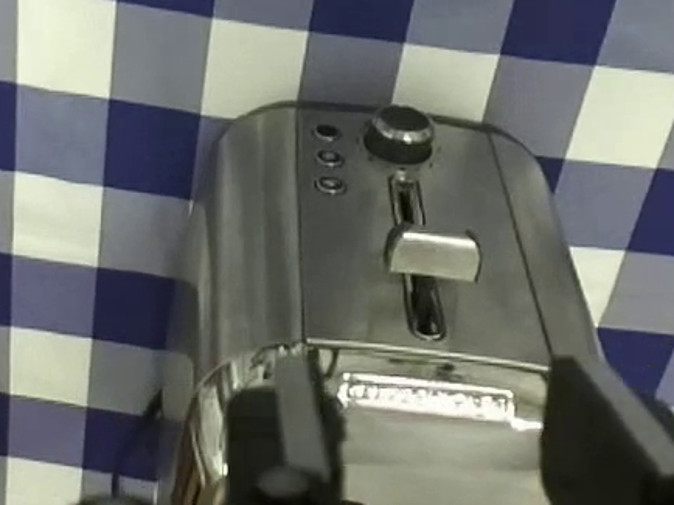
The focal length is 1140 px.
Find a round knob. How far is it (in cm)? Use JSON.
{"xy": [399, 132], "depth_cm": 44.0}
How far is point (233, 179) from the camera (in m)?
0.45
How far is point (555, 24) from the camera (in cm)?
46.9
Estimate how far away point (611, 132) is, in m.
0.49
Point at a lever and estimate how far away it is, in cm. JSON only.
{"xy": [434, 255], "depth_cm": 36.6}
